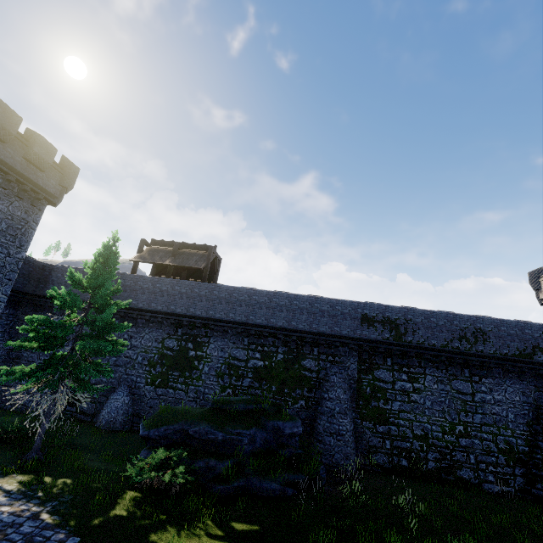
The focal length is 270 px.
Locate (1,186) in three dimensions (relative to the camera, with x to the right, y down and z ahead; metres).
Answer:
(-15.86, -5.01, 15.94)

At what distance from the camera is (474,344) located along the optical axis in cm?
1808

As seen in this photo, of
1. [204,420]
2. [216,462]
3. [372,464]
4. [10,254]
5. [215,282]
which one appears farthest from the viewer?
[215,282]

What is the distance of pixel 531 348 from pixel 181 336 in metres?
23.8

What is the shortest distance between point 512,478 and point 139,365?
24.8 meters

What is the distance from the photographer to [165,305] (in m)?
20.2

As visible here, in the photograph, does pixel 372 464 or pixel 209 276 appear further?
pixel 209 276

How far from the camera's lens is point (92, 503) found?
29.0 ft

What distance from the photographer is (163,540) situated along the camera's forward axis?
26.7 feet

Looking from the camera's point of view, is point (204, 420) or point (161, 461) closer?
point (161, 461)

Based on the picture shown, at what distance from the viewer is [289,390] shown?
18438 millimetres

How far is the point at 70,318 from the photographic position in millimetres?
13648

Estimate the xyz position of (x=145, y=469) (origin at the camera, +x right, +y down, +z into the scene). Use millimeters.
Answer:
(-4793, 7536, 10328)

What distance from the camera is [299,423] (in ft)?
48.0

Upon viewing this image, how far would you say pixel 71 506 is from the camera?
8.89m

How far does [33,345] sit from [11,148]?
12.3m

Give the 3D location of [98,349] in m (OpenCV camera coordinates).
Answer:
(-7.68, 3.45, 12.08)

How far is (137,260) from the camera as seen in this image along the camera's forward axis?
70.5ft

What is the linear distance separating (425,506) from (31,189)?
27.9 meters

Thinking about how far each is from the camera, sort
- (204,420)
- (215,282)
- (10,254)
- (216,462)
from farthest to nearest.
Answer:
(215,282) > (10,254) > (204,420) > (216,462)

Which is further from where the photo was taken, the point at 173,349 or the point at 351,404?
the point at 173,349

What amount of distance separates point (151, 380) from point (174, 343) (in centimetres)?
291

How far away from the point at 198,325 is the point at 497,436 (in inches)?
810
